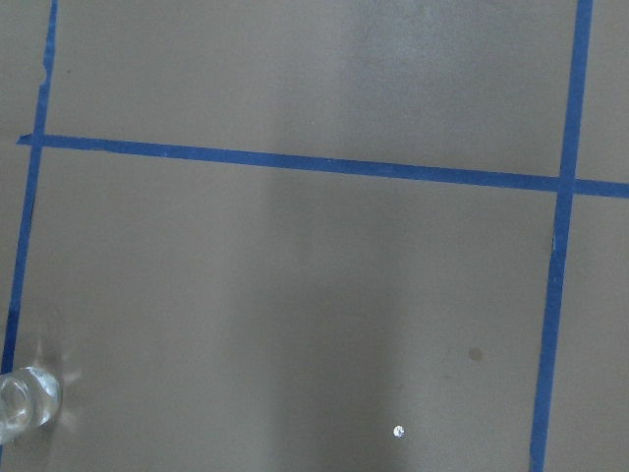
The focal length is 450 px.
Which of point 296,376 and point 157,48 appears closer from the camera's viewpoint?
point 296,376

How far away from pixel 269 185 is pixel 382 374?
0.159 meters

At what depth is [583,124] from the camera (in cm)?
30.8

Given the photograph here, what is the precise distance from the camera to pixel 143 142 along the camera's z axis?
0.355 meters

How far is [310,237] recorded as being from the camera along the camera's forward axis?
33.3 centimetres

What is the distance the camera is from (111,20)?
0.363 m

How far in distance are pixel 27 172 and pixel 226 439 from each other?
26.5 centimetres

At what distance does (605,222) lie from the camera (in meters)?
0.304

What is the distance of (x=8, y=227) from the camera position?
1.214 ft

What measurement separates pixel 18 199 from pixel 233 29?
22.2cm

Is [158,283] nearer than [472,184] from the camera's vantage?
No

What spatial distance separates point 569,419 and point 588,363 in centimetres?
3.9

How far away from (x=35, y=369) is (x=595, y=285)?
41.6cm

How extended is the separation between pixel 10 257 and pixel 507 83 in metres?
0.405

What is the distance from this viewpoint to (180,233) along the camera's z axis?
34.8 centimetres

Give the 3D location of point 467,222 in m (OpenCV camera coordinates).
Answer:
(0.106, -0.008, 0.317)

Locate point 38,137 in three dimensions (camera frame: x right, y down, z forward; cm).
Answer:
(-22.5, -7.9, 36.9)

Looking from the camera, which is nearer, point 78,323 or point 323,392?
point 323,392

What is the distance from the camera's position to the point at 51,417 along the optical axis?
35.6cm

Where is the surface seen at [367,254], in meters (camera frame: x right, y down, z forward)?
(0.037, 0.014, 0.326)

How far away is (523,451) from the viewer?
30.6 cm
